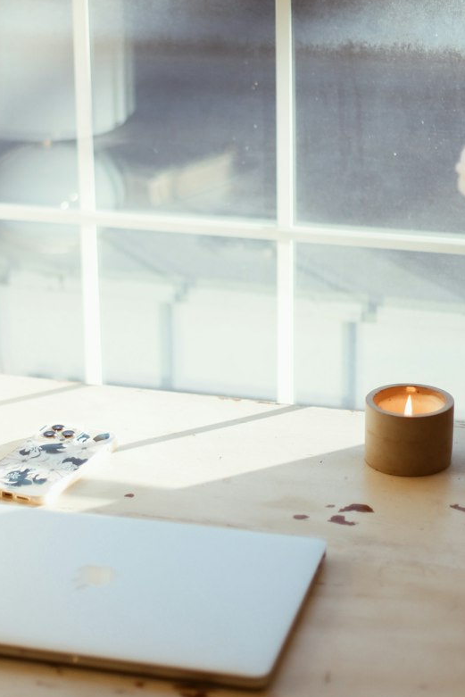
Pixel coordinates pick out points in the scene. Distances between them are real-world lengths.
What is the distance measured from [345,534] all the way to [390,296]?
0.62m

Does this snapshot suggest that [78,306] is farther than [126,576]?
Yes

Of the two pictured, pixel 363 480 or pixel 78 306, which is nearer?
pixel 363 480

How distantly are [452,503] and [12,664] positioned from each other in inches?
20.3

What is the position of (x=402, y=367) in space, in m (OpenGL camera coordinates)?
(0.24, -0.03, -2.03)

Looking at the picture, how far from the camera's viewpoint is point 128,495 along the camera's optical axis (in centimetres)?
153

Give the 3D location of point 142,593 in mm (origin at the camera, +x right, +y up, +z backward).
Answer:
(-85, -228, -1324)

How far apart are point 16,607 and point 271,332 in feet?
2.79

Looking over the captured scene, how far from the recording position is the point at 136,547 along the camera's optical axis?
4.60ft

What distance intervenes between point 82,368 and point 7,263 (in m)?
0.20

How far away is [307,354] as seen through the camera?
206 centimetres

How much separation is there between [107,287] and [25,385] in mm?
340

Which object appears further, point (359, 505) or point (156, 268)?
point (156, 268)

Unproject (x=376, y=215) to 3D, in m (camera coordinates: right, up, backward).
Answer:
(0.20, 0.19, -1.97)

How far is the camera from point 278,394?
6.84 ft

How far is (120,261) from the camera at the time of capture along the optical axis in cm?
209

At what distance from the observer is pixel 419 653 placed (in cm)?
126

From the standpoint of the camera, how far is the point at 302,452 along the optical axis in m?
1.63

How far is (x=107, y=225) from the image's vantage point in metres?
2.06

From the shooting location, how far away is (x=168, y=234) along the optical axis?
81.1 inches

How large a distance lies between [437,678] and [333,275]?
2.89 ft
